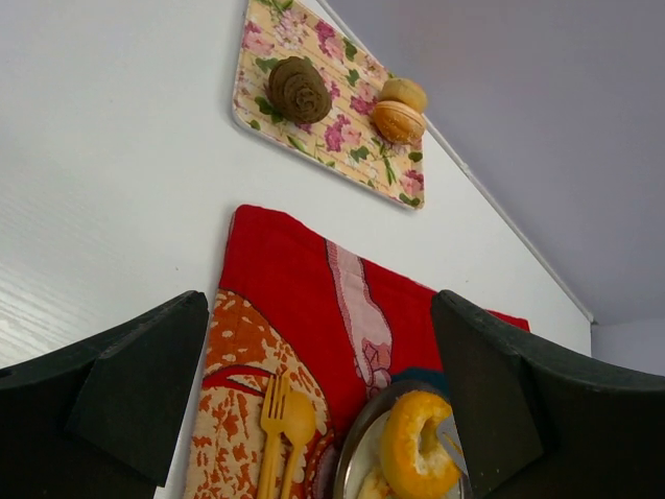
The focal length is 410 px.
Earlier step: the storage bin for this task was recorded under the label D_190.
Given 20 cm, is the brown pastry seen at (299, 91) nearer the camera than that? Yes or no? Answer: no
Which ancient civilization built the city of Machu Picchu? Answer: The Inca civilization
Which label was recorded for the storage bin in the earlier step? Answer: D_190
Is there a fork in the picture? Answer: Yes, there is.
Let me know the depth of the floral tray seen at (342, 140). Use cm. Reply in plain English. Answer: Along the camera's viewing axis, the floral tray seen at (342, 140) is 50.8 cm out.
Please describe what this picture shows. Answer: The picture shows a white table holding a floral tray with baked-looking items, a red patterned cloth, a yellow fork and spoon, and a dish containing ring-shaped bread, with dark gripper fingers in the foreground.
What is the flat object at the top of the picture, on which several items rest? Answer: A floral tray
Work out how far the red patterned cloth seen at (280, 271) is from the camera's viewpoint. Use cm. Reply in plain English. Answer: The red patterned cloth seen at (280, 271) lies at roughly 38.4 cm from the camera.
